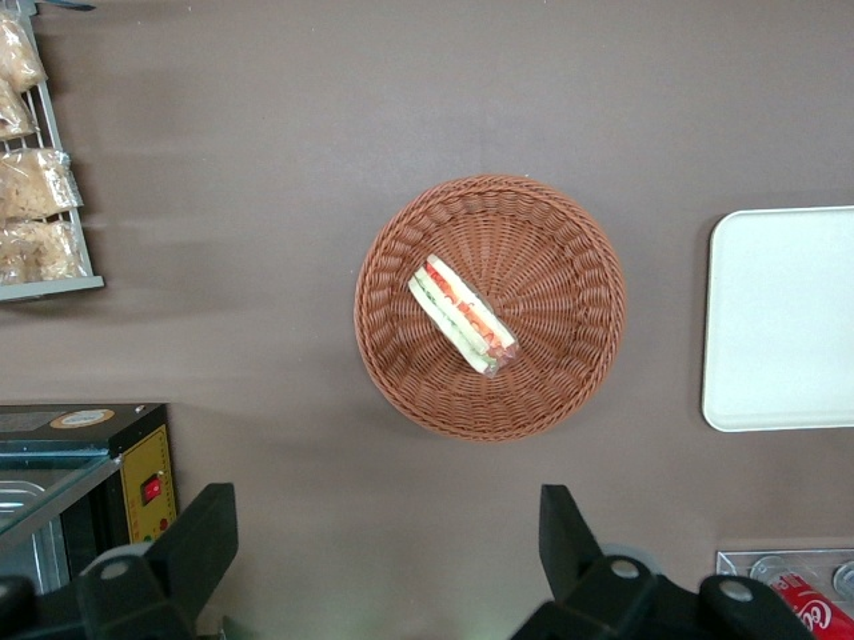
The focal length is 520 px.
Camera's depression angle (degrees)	81°
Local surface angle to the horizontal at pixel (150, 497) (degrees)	90°
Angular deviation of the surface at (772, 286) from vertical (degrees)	90°
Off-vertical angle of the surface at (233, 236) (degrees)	90°
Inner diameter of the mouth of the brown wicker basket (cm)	27 centimeters
